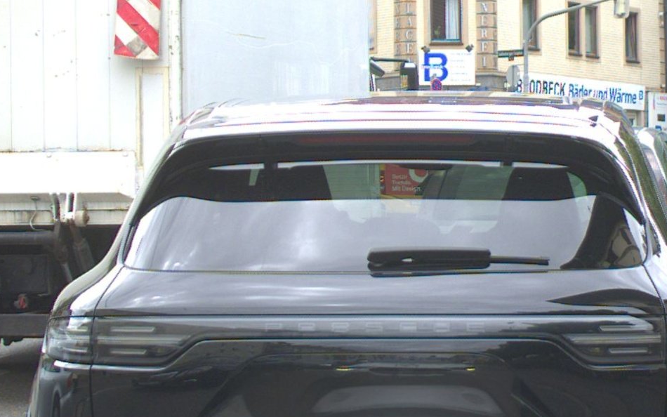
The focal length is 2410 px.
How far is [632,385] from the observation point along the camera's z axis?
579 centimetres

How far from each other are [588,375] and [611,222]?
0.43m

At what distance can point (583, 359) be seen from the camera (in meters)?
5.72

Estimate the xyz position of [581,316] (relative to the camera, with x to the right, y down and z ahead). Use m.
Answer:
(0.60, 0.26, 5.79)

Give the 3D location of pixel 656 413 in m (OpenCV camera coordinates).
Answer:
(0.77, 0.49, 5.74)

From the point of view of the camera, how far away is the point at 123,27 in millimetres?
13424

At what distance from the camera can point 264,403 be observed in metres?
5.89

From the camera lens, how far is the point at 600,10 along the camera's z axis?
73.4 meters

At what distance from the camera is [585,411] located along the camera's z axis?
577 centimetres

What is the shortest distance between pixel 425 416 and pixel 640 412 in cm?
52

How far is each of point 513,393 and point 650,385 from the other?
1.14 feet

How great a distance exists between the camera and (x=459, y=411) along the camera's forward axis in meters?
5.73

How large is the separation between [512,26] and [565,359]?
6354cm

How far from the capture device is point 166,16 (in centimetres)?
1335

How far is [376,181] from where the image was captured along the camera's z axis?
19.3 feet

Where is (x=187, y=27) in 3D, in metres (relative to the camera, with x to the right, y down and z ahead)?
(-0.81, -0.99, 13.33)
